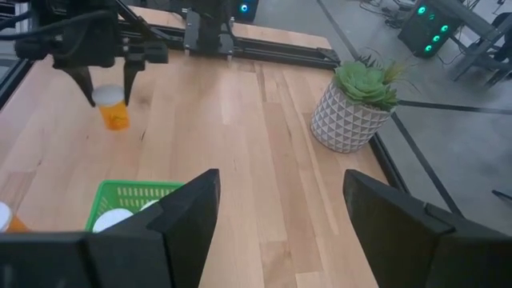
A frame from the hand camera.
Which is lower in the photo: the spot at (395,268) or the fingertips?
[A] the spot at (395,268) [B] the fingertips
A
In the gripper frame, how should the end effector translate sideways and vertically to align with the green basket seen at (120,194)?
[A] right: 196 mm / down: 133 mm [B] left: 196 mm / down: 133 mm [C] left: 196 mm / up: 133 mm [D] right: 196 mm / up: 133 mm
B
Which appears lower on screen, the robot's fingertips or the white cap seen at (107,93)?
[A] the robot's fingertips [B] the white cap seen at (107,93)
A
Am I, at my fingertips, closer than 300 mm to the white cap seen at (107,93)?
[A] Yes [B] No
B
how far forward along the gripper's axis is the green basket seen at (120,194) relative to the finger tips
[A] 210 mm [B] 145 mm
A
